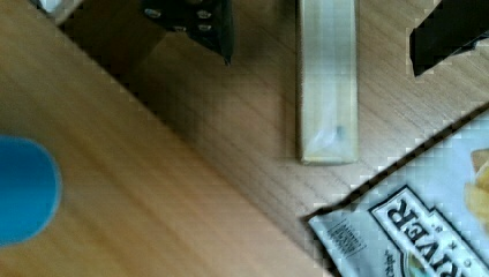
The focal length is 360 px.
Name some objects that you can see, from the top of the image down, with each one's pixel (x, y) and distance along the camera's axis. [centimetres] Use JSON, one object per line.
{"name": "blue plastic cup", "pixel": [30, 181], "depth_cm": 12.6}
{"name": "silver chip bag", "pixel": [430, 216], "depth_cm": 19.0}

